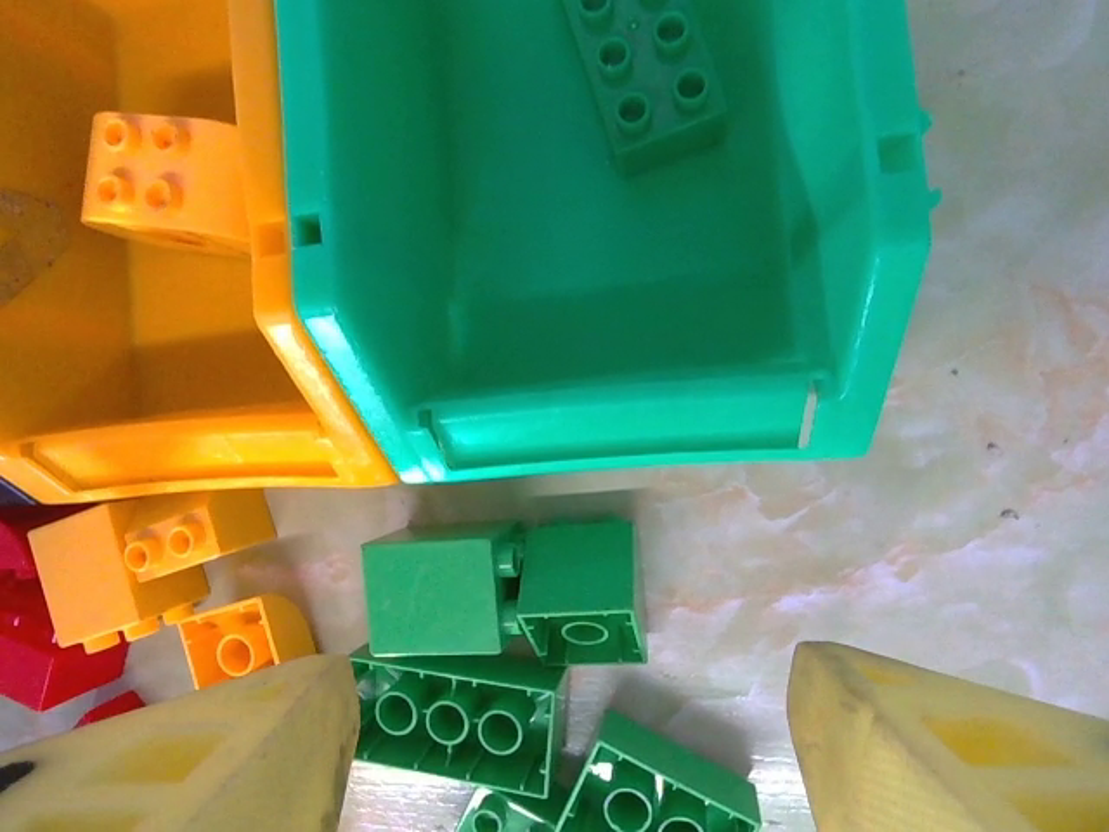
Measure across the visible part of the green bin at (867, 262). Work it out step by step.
Real size ≈ 12.2 cm
Edges: (290, 241), (929, 241)
Apparent size = 929 − 290 = 639 px
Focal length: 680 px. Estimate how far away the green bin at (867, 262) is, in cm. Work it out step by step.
Depth = focal length × real size ÷ apparent size = 680 × 12.2 ÷ 639 = 13.0 cm
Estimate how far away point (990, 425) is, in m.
0.185
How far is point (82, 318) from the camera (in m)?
0.215
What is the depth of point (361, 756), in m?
0.199
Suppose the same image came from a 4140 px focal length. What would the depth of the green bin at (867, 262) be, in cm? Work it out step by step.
Depth = focal length × real size ÷ apparent size = 4140 × 12.2 ÷ 639 = 79.0 cm
